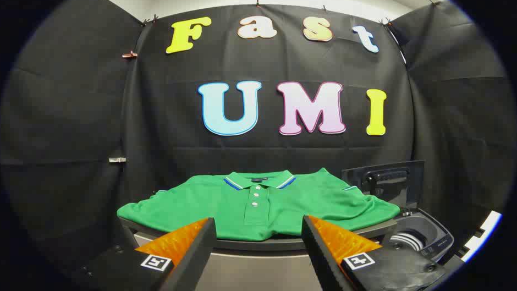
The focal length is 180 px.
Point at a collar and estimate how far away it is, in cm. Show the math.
Pixel: (281, 179)
Edges: (225, 181), (295, 178)
Apparent size = sqrt((295 - 225)^2 + (181 - 178)^2) = 70 px
True size ≈ 15.5 cm
Distance = focal length * true size / apparent size = 180 * 15.5 / 70 = 39.9 cm
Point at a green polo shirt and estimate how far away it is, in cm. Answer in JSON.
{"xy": [257, 204], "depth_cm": 26.9}
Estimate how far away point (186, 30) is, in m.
0.833
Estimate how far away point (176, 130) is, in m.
0.882
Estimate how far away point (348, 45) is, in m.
0.901
